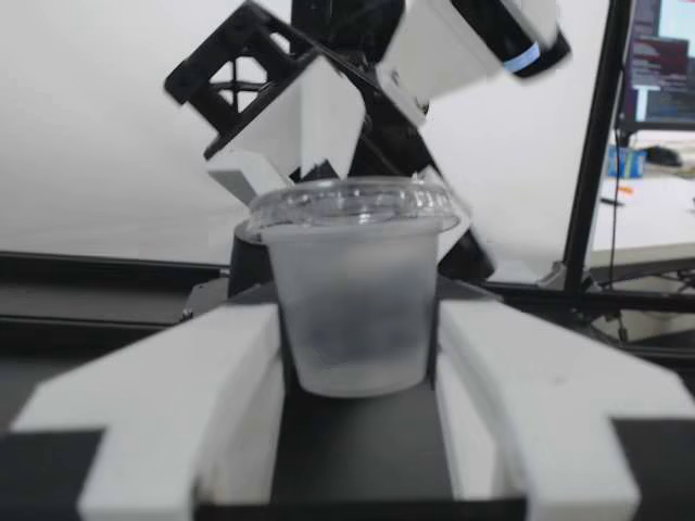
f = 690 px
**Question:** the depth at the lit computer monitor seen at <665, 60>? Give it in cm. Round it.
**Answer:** 145 cm

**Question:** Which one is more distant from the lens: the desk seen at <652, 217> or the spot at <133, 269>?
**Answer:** the desk seen at <652, 217>

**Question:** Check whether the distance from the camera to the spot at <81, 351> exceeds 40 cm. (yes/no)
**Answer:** yes

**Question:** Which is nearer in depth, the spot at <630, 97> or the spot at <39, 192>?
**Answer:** the spot at <39, 192>

